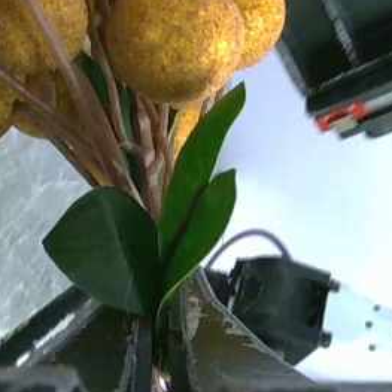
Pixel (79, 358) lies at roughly 8.2 centimeters from the camera.
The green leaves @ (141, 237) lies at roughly 11.0 centimeters from the camera.
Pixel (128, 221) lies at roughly 11.0 centimeters from the camera.
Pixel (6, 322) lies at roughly 29.7 centimeters from the camera.
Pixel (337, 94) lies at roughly 22.5 centimeters from the camera.
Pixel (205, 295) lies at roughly 11.1 centimeters from the camera.
